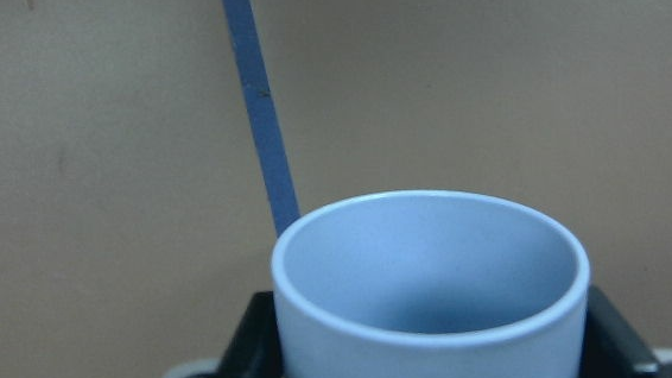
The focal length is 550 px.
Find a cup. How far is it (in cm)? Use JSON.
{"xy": [412, 293], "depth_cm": 18.7}
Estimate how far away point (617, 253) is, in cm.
21.9
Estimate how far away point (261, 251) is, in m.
0.206
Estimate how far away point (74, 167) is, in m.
0.201
